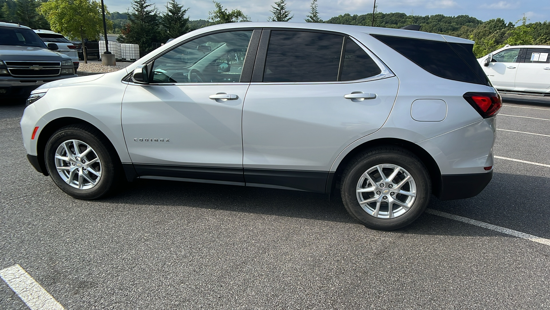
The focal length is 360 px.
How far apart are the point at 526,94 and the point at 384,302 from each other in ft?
46.4

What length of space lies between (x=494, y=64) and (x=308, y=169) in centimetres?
1349

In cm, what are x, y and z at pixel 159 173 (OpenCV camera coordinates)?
(-113, 18, 358)

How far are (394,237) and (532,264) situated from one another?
103 centimetres

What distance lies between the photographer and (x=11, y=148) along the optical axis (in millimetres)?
5520

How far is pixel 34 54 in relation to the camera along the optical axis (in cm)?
880

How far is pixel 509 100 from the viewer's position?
14.0 m

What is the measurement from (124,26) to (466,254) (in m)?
54.3

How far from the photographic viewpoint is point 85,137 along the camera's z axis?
3.55m

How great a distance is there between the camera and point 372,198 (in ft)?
10.7

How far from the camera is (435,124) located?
3000 millimetres

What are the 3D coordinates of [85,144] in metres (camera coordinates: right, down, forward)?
(-1.89, -0.10, 3.64)

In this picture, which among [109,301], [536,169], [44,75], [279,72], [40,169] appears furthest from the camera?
[44,75]

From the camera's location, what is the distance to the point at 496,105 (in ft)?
10.1

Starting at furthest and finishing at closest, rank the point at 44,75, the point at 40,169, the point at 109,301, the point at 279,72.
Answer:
the point at 44,75, the point at 40,169, the point at 279,72, the point at 109,301

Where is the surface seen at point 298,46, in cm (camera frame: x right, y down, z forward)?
(21, -97, 328)

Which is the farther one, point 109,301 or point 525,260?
point 525,260

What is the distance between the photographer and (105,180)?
11.9 ft

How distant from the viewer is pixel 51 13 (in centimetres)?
1978

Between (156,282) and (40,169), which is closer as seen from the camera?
(156,282)

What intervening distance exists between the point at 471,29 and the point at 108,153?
7377cm

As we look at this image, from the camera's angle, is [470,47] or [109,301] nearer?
[109,301]

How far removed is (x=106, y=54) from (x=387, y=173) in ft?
67.6
